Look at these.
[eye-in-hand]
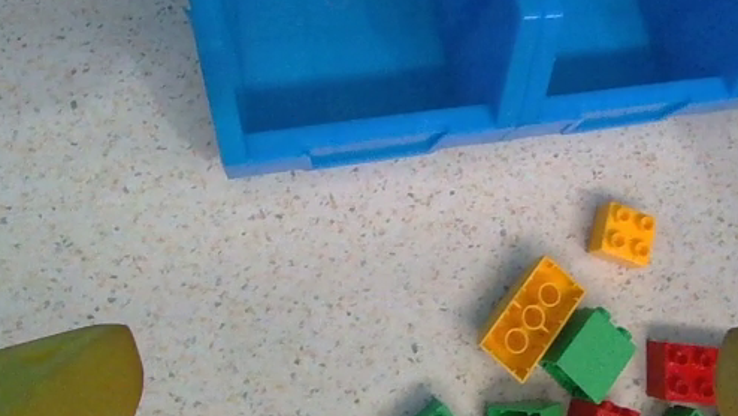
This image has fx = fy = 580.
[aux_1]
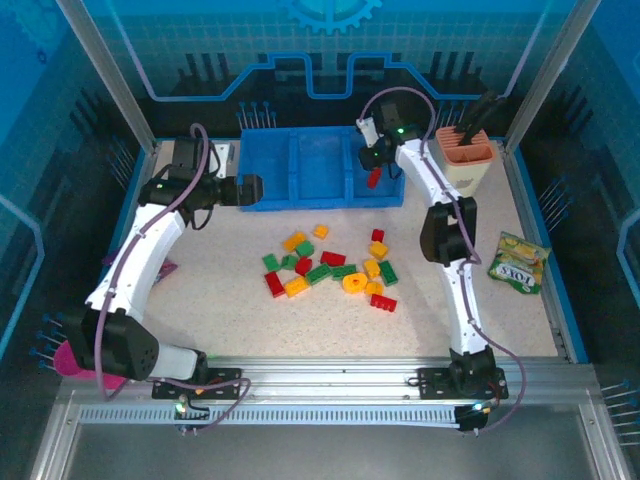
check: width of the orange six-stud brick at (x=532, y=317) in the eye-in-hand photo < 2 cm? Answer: no
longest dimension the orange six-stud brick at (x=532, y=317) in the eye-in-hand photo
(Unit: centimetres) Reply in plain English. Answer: My estimate is 6.5 cm.
